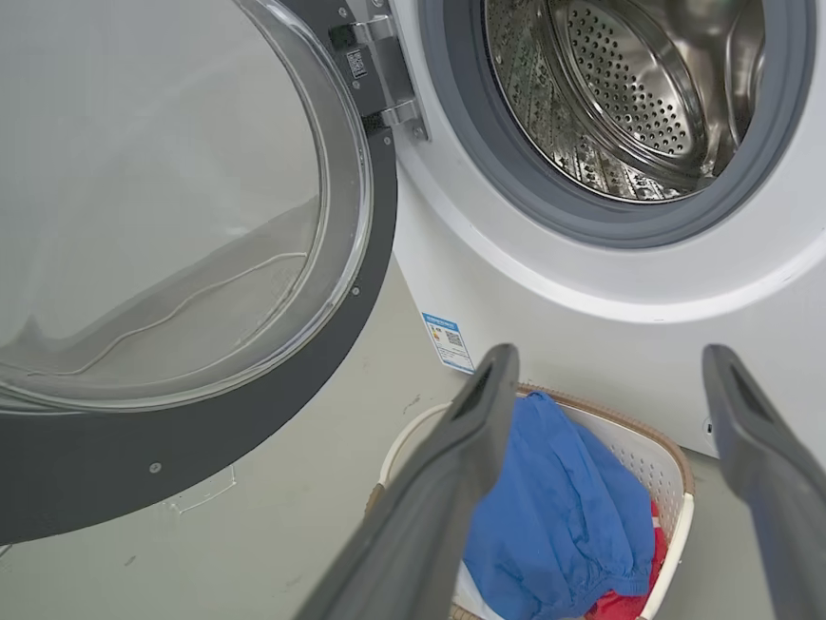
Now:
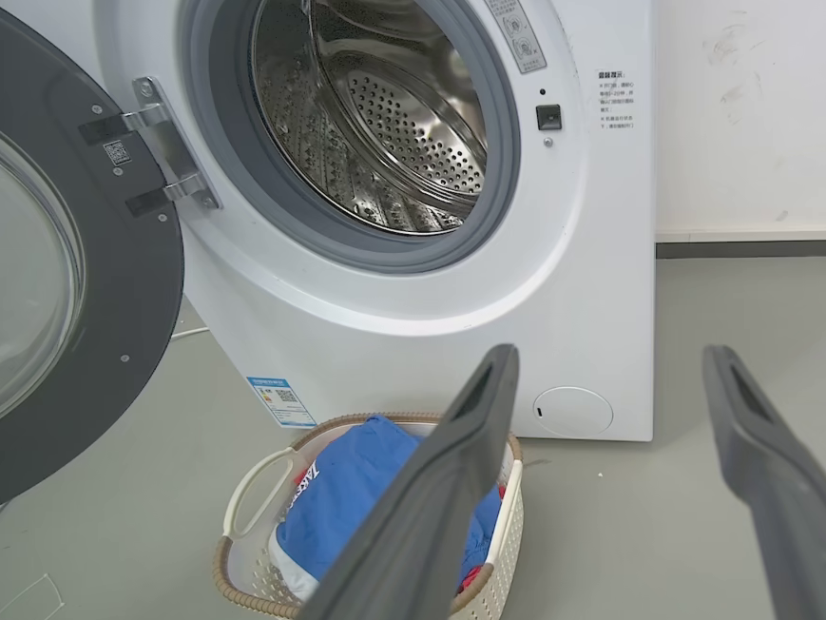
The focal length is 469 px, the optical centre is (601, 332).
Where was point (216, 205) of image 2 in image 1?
[425, 137]
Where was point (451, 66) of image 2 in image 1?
[689, 1]
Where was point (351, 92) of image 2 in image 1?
[568, 25]
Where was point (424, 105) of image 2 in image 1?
[645, 46]
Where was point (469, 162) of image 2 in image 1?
[677, 118]
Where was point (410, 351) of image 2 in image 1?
[587, 329]
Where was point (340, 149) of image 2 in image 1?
[546, 88]
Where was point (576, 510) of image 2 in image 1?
[728, 547]
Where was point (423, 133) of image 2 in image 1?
[634, 79]
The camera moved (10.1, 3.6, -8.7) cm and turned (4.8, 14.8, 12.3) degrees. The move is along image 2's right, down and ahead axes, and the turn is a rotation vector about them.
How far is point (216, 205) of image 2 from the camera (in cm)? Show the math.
Same point in image 1: (425, 137)
Lens distortion: too large to triangulate
Depth ≈ 53.6 cm
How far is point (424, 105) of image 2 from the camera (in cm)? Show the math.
Same point in image 1: (645, 46)
Lens distortion: small
With the camera's turn undone = (645, 46) rotated by (-4.8, -14.8, -12.3) degrees = (468, 101)
Parallax in x = 468 - 424 = 44 px
Pixels from centre = 468 - 601 = -133 px
Depth = (focal length · move right - pixels from centre · move ahead) / parallax = (469 · 10.1 - (-133) · (-8.7)) / 44 = (4736.9 - 1157.1) / 44 = 3579.8 / 44 = 81.4 cm
